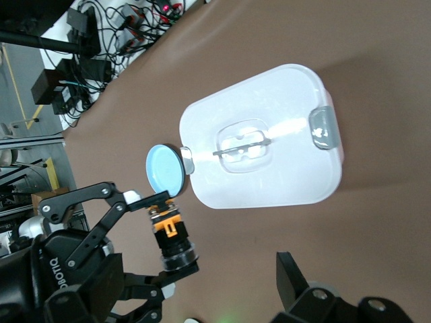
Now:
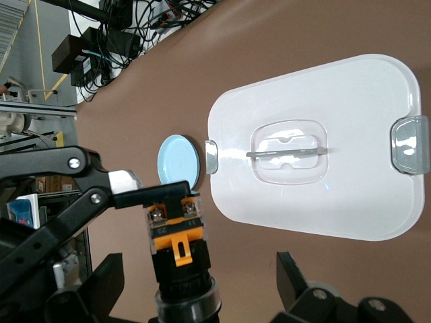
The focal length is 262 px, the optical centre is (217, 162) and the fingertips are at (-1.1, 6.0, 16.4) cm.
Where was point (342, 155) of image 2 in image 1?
[281, 143]
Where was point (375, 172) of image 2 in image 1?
[304, 152]
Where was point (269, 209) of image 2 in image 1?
[238, 194]
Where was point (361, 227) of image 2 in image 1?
[302, 195]
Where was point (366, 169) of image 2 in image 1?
[299, 151]
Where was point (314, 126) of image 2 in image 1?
[259, 124]
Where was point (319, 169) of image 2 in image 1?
[268, 156]
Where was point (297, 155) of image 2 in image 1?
[251, 147]
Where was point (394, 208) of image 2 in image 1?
[321, 176]
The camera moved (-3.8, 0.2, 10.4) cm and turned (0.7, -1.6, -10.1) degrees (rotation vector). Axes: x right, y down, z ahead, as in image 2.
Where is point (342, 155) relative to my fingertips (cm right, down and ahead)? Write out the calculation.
Match in image 1: (281, 143)
Lens distortion: small
With the camera's turn undone = (281, 143) rotated by (-0.7, 1.6, 10.1) degrees = (291, 158)
Disparity in x = 291 − 342 = -51 px
Pixels from centre = 291 − 217 = 74 px
Depth = (focal length × move right − pixels from centre × move ahead) ÷ disparity = (262 × (-3.8) − 74 × 10.4) ÷ (-51) = (-995.6 − 769.6) ÷ (-51) = -1765.2 ÷ (-51) = 34.6 cm
Right of the camera = (x − centre x) × depth ÷ focal length = (342 − 217) × 34.6 ÷ 262 = 16.5 cm
Down from the camera = (y − centre y) × depth ÷ focal length = (155 − 162) × 34.6 ÷ 262 = -0.9 cm
Offset = (right, down, depth) − fingertips = (16.5, -0.9, 34.6) − (-1.1, 6.0, 16.4) = (17.6, -6.9, 18.2) cm
If I closed now, would that point be between the fingertips? no
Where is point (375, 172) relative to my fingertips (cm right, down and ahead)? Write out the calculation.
Match in image 1: (304, 152)
Lens distortion: small
With the camera's turn undone = (304, 152) rotated by (-0.7, 1.6, 10.1) degrees = (312, 171)
Disparity in x = 312 − 375 = -63 px
Pixels from centre = 312 − 217 = 95 px
Depth = (focal length × move right − pixels from centre × move ahead) ÷ disparity = (262 × (-3.8) − 95 × 10.4) ÷ (-63) = (-995.6 − 988) ÷ (-63) = -1983.6 ÷ (-63) = 31.5 cm
Right of the camera ≈ 19.3 cm
Down from the camera ≈ 1.2 cm
Offset = (right, down, depth) − fingertips = (19.3, 1.2, 31.5) − (-1.1, 6.0, 16.4) = (20.4, -4.8, 15.1) cm
If I closed now, would that point be between the fingertips? no
